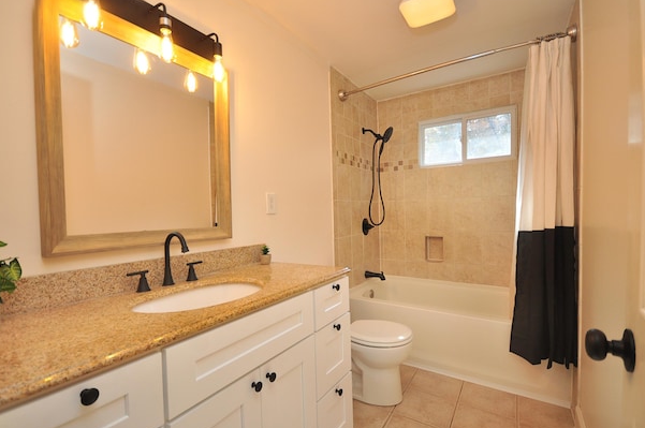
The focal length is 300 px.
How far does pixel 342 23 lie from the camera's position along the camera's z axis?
1.88m

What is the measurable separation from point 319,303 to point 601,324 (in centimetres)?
108

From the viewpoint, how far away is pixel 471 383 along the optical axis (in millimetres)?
2076

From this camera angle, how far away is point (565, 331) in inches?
69.4

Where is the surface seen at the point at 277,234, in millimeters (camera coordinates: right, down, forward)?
(-281, 127, 1839)

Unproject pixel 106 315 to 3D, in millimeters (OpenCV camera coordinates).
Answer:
(-618, 292, 837)

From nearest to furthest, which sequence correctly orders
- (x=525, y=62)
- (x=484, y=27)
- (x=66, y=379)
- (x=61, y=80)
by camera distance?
(x=66, y=379) → (x=61, y=80) → (x=484, y=27) → (x=525, y=62)

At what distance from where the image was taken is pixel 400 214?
3106 millimetres

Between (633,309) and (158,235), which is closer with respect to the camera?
(633,309)

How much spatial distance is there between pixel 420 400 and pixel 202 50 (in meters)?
2.36

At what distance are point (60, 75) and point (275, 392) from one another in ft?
4.23

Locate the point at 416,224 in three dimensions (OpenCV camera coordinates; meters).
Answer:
(0.95, 0.11, 3.02)

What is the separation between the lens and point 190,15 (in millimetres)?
1381

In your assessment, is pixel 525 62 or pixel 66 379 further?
pixel 525 62

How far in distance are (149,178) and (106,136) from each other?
0.70ft

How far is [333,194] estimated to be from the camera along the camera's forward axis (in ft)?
7.96

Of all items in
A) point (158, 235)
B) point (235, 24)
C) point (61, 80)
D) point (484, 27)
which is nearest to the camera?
point (61, 80)

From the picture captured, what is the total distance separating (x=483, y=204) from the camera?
271cm

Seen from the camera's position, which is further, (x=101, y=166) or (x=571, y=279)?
(x=571, y=279)

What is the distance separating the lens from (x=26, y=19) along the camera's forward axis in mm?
906

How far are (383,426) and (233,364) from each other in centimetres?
125

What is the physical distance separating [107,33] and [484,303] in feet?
10.1

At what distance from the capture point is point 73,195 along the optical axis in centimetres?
100
